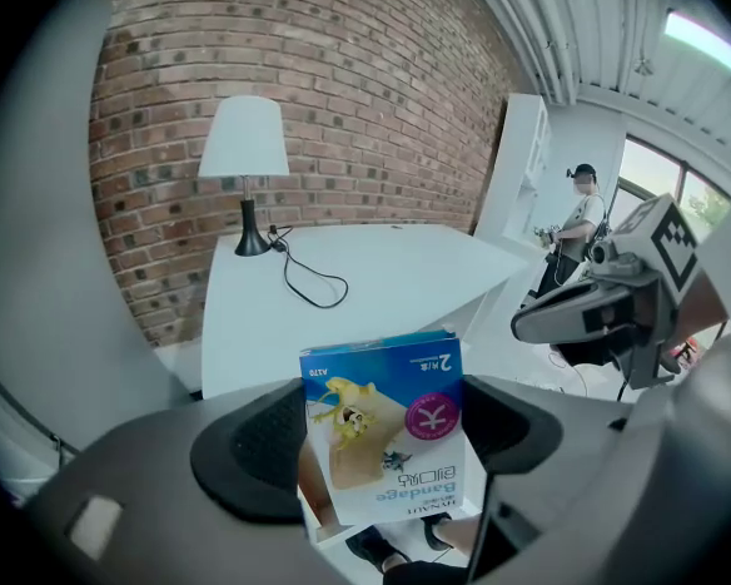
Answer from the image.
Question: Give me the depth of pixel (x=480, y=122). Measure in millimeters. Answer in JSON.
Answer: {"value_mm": 880}

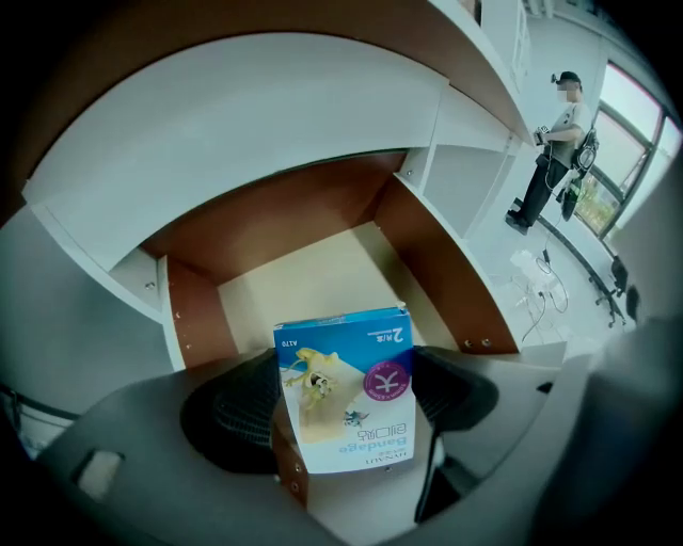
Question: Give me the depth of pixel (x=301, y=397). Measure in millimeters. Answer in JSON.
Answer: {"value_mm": 79}

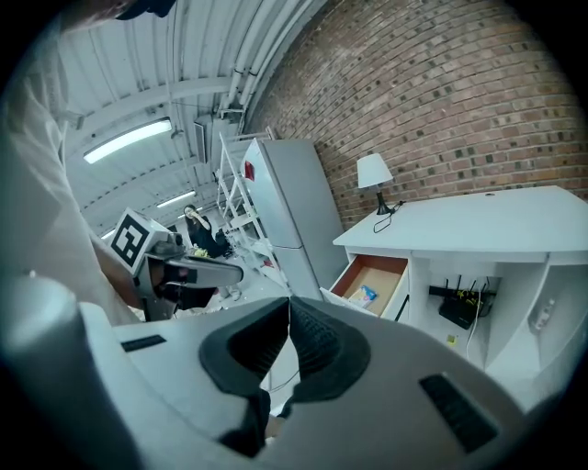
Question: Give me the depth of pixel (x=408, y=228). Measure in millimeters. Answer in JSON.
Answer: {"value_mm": 481}

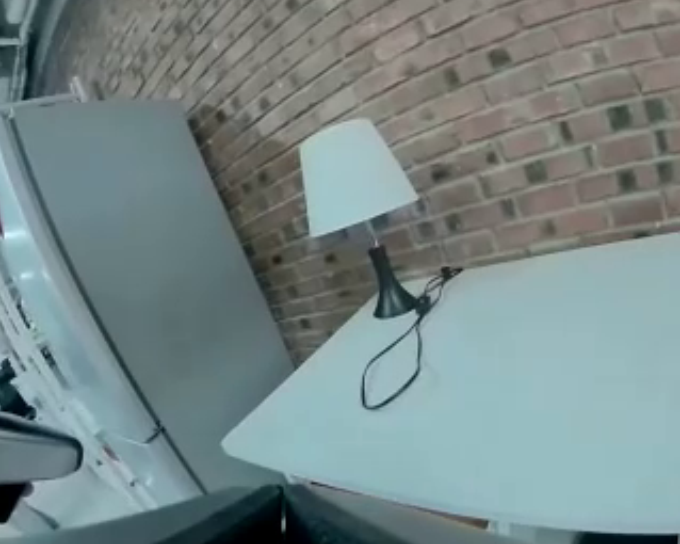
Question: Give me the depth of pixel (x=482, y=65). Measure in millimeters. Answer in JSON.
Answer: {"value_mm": 603}

